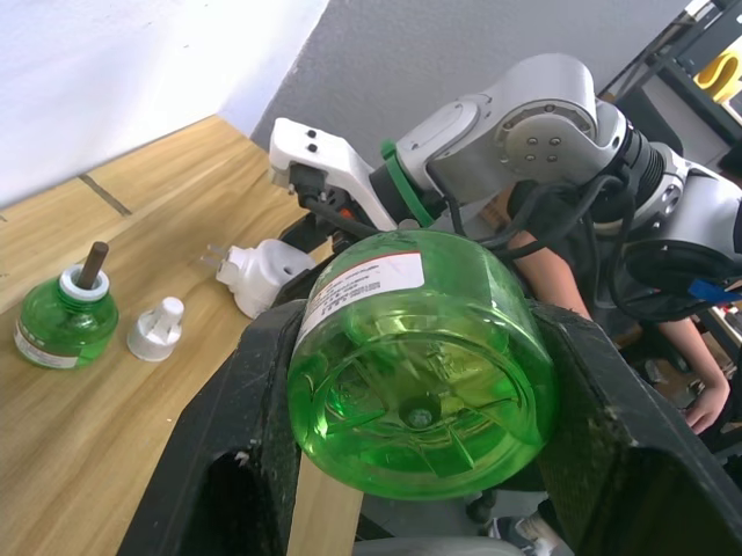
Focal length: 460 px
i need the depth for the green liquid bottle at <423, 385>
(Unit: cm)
Somewhere near 7.0cm.
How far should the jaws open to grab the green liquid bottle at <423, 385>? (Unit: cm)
4.0cm, roughly.
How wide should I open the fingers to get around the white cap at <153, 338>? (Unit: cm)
Roughly 2.6cm.
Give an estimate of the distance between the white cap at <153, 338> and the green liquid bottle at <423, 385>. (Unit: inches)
Estimated: 9.3in.
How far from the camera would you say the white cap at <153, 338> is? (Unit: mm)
Maybe 264mm.
